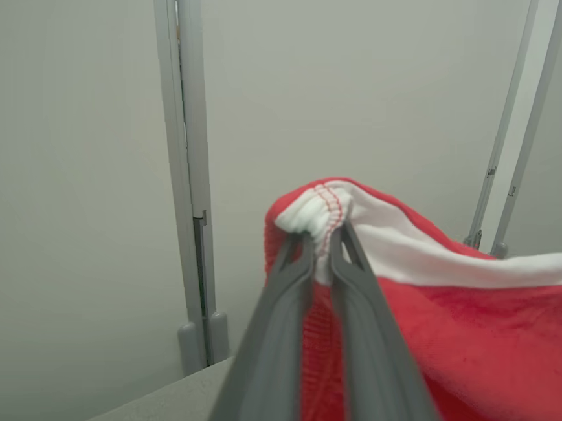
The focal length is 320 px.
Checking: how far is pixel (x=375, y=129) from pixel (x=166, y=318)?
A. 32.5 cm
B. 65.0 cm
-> B. 65.0 cm
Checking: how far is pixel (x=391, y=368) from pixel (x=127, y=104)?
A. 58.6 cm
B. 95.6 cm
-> A. 58.6 cm
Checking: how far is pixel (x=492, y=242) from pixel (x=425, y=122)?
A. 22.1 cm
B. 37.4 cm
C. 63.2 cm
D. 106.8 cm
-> C. 63.2 cm
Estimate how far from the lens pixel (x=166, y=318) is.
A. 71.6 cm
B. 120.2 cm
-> A. 71.6 cm
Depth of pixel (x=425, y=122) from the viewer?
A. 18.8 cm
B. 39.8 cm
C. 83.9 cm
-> C. 83.9 cm
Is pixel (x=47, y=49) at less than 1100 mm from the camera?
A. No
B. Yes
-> B. Yes
